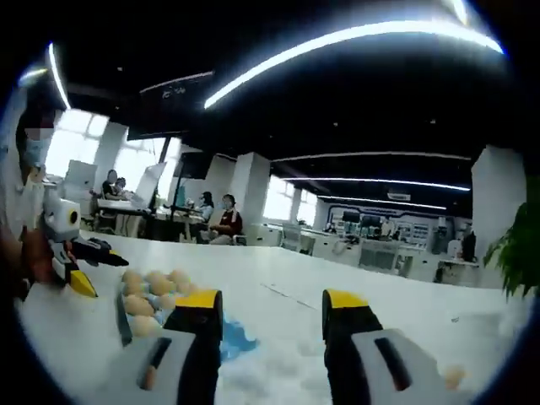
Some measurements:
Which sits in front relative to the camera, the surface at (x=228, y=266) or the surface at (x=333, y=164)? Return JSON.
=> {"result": "surface at (x=228, y=266)"}
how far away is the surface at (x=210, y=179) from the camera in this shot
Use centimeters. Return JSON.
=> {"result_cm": 489}
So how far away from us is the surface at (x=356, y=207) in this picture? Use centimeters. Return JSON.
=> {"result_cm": 594}
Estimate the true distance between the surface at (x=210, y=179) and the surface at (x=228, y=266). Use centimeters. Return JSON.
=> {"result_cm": 473}
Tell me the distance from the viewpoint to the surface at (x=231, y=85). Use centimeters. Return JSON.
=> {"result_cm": 188}
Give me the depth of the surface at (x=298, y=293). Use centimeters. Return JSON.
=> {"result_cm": 45}
